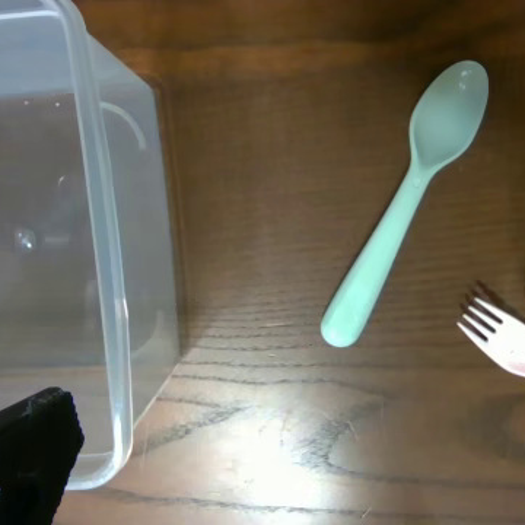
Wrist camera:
<question>How much must you move, and which ways, to put your fingers on the spoon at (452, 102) (inches)?</question>
<answer>3.0 in right, 1.8 in up and 6.9 in forward, relative to the hand.</answer>
<question>Looking down from my wrist, is the container at (5, 276) off to my left? (yes/no)</question>
<answer>Yes</answer>
<question>How far ahead of the fingertips is the container at (5, 276), measured along the gripper's pointing direction (inches)?</question>
<answer>About 6.9 in, forward only.</answer>
